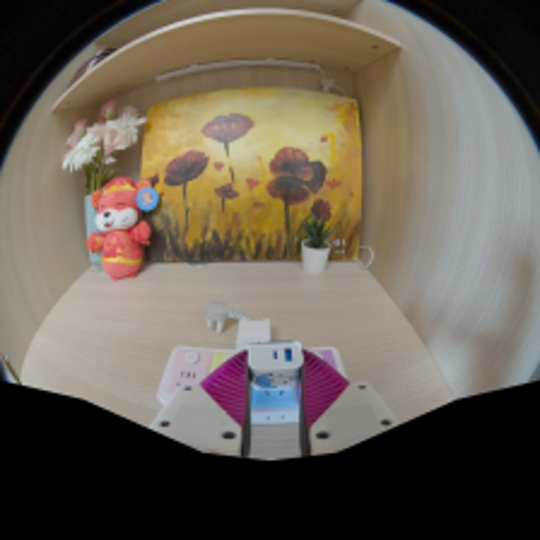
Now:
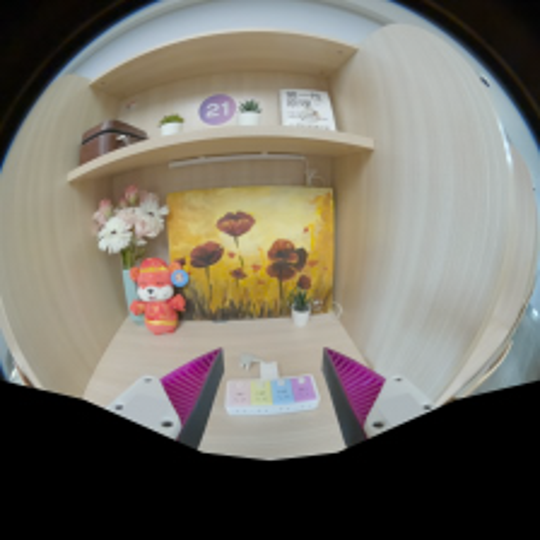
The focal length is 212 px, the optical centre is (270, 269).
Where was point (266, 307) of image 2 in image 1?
[265, 243]
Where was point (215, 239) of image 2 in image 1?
[199, 147]
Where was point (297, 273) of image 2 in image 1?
[312, 196]
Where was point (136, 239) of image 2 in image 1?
[104, 157]
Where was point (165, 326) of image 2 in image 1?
[122, 265]
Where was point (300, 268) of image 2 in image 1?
[315, 189]
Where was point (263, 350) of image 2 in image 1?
[254, 303]
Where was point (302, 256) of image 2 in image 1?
[319, 172]
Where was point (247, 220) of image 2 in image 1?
[242, 123]
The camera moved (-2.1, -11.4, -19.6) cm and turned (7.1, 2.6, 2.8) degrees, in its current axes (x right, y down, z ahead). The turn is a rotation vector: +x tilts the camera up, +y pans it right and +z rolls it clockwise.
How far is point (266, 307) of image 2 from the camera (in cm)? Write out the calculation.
In image 1: (265, 243)
Lens distortion: small
Corrected for the turn = (265, 243) rotated by (-7.1, -2.6, -2.8) degrees = (255, 270)
Disparity in y = 270 − 307 = -37 px
Pixels from centre = 270 − 269 = 1 px
Depth = (focal length × move down − pixels from centre × move ahead) ÷ disparity = (212 × (-11.4) − 1 × (-19.6)) ÷ (-37) = (-2416.8 − (-19.6)) ÷ (-37) = -2397.2 ÷ (-37) = 64.8 cm
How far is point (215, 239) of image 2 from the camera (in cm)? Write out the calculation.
In image 1: (199, 147)
Lens distortion: too large to triangulate
Depth by eye ≈ 58.7 cm
